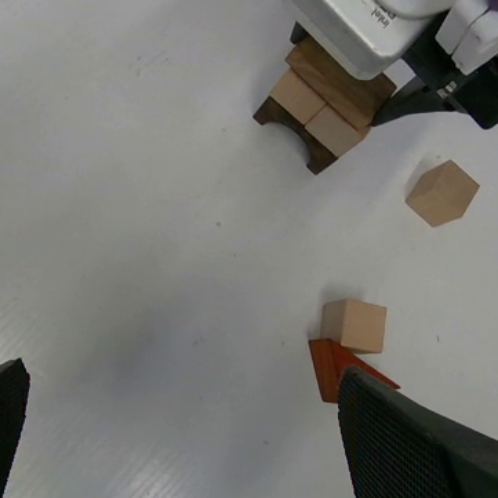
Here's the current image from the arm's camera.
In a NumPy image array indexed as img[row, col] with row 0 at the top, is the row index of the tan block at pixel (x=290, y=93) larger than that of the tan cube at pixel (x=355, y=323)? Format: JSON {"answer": "no"}
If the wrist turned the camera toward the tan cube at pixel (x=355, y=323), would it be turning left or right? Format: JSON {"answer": "right"}
